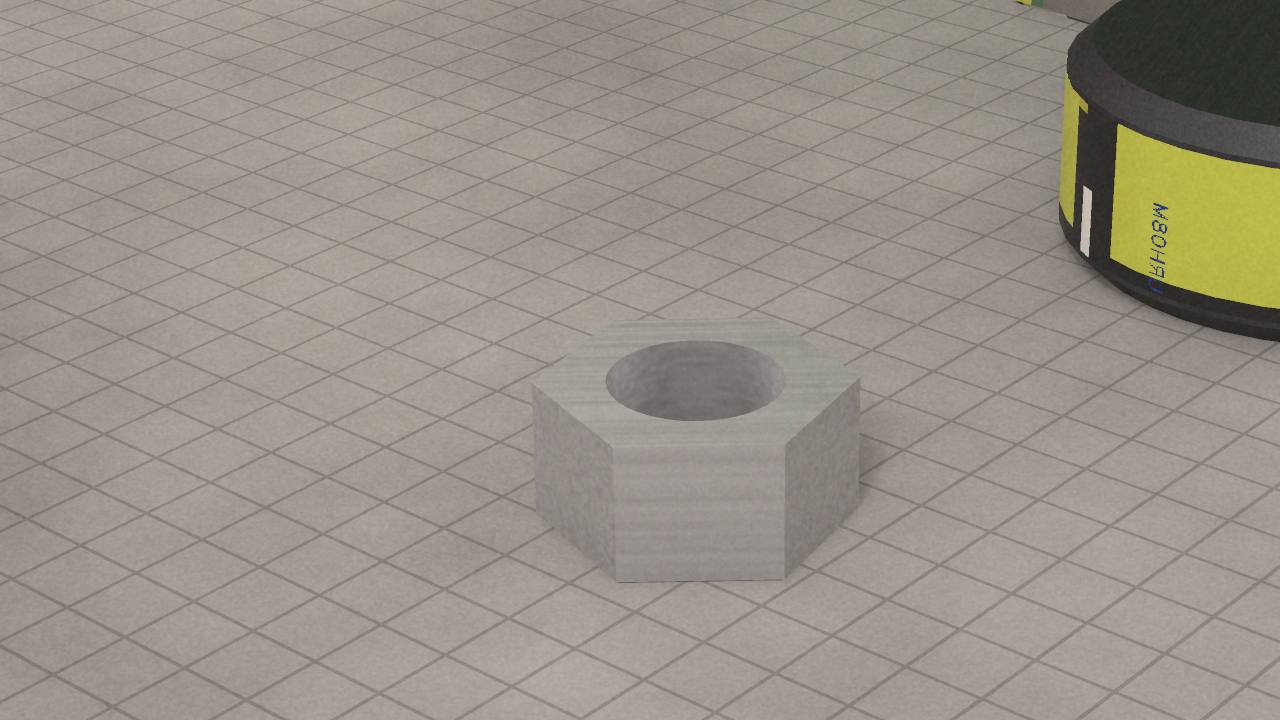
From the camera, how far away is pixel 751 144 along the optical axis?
52.6cm

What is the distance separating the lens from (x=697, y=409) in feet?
1.35

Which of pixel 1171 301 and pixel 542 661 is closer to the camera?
pixel 542 661

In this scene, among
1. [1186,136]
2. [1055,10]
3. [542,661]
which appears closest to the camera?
[542,661]

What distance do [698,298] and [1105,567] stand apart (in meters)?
0.10

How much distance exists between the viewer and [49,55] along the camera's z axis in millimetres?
574

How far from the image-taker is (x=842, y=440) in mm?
394

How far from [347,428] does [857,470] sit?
0.08 meters

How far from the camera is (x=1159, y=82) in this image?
452 millimetres

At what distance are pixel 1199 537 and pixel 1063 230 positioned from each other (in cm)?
9.4

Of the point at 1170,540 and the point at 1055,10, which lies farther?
the point at 1055,10

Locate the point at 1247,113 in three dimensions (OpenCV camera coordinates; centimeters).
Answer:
(9.1, -3.7, 44.0)

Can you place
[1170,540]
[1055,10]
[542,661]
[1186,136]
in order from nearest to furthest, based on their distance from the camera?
[542,661], [1170,540], [1186,136], [1055,10]

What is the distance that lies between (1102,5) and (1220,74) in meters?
0.12

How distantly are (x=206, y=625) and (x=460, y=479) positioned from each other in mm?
49

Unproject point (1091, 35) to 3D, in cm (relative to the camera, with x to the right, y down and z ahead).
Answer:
(7.3, -5.2, 47.2)

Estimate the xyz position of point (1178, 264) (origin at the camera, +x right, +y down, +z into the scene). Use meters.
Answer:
(0.082, -0.015, 0.448)

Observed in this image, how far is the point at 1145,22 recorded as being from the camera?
1.563ft

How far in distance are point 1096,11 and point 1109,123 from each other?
0.13 meters

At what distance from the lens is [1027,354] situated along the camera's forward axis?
1.466 ft

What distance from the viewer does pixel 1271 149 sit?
0.43m

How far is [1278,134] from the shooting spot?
0.43m
